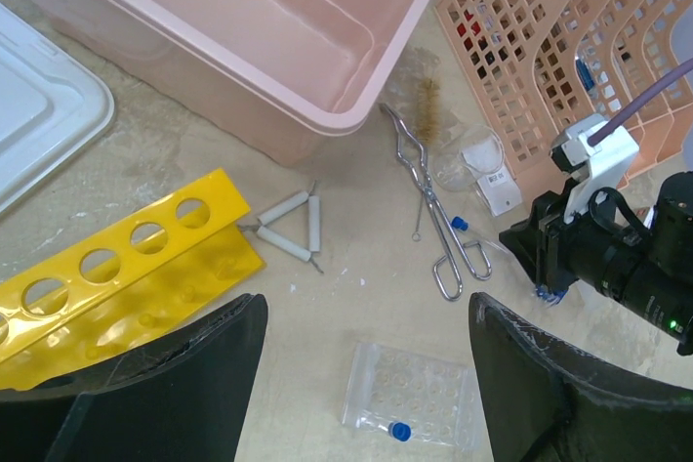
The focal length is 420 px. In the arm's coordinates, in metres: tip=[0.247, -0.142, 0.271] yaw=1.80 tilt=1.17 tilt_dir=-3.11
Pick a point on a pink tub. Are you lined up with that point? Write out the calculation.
Pink tub: pixel (273, 61)
Going straight down, the gripper lands at: (255, 337)
Offset right in the picture ≈ -0.010 m (measured parallel to the ground, though from here the point appears right of the landing spot)
Offset up in the picture ≈ 0.280 m
Picture right, in the arm's axes = (cos(yaw), sin(yaw)) = (cos(1.80), sin(1.80)) = (-0.227, 0.974)
Picture up, in the arm's axes = (-sin(yaw), cos(yaw)) = (-0.974, -0.227)
Move = offset right · picture right + offset up · picture up = -0.010 · (-0.227, 0.974) + 0.280 · (-0.974, -0.227) = (-0.270, -0.073) m
Target = tip + move = (0.247, -0.142) + (-0.270, -0.073) = (-0.023, -0.215) m
Length of the move = √((-0.270)² + (-0.073)²) = 0.280 m
Lined up (within 0.02 m)? 0.280 ≥ 0.02, so no
